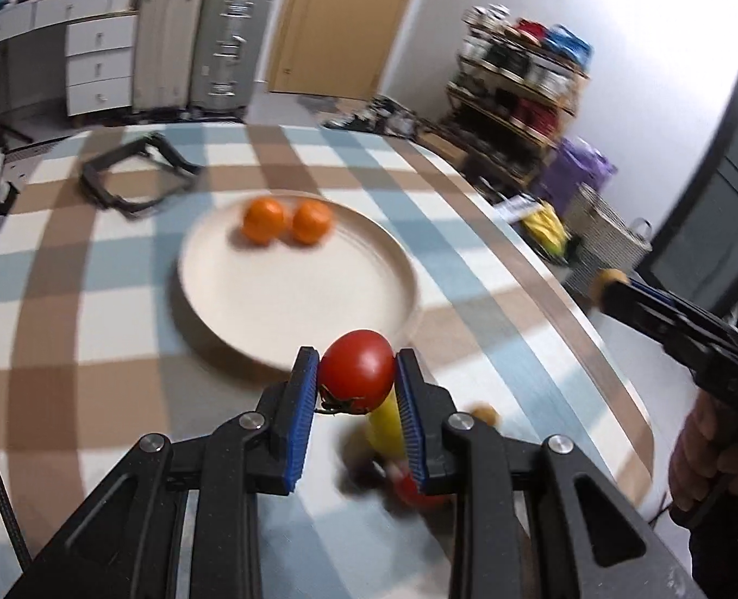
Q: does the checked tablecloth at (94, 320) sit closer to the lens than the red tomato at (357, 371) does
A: No.
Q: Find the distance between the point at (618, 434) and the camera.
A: 31.6 cm.
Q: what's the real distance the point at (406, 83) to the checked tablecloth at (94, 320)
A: 286.4 cm.
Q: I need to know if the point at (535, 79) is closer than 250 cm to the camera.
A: Yes.
